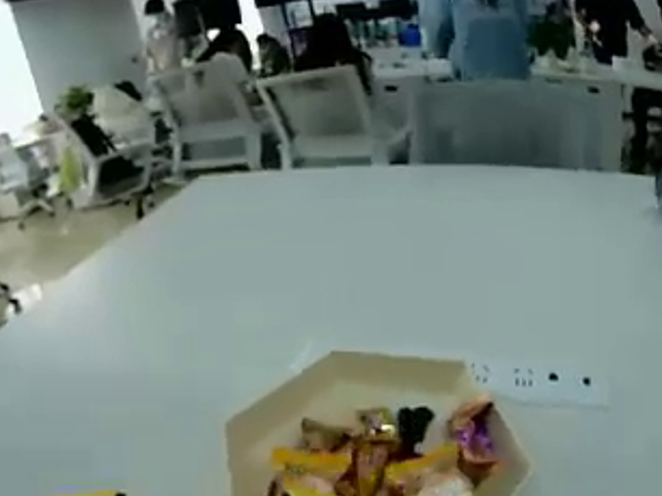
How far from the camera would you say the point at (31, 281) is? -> 244.2cm.
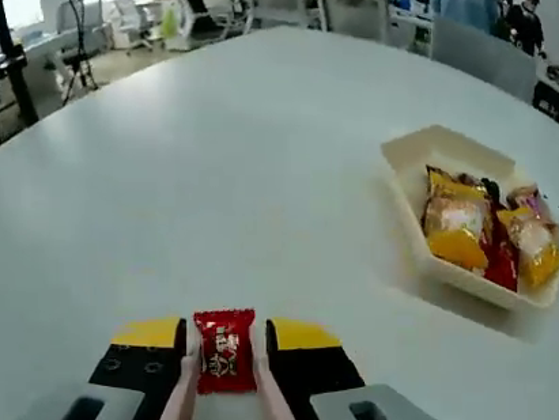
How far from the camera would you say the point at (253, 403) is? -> 11.9cm.
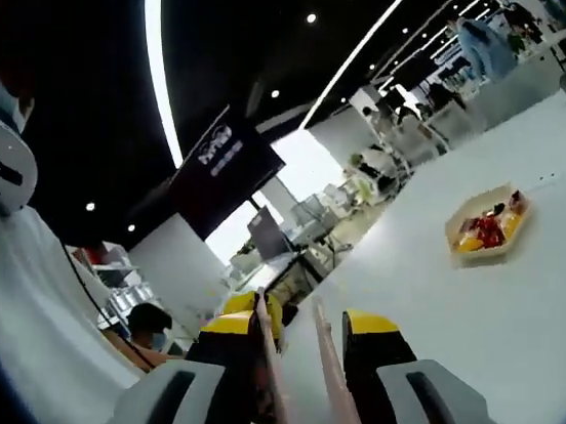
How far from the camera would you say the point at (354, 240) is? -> 327.4cm.
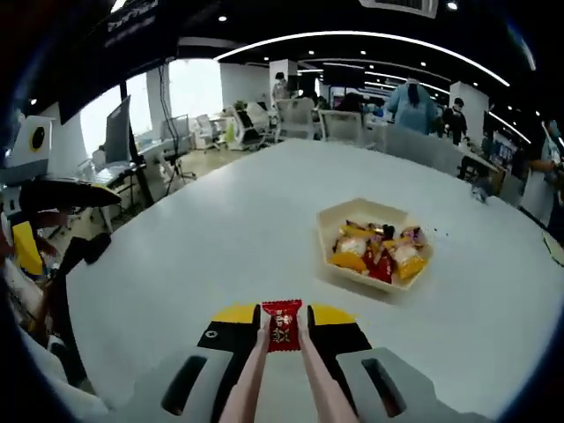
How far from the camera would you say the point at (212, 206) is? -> 41.5cm.
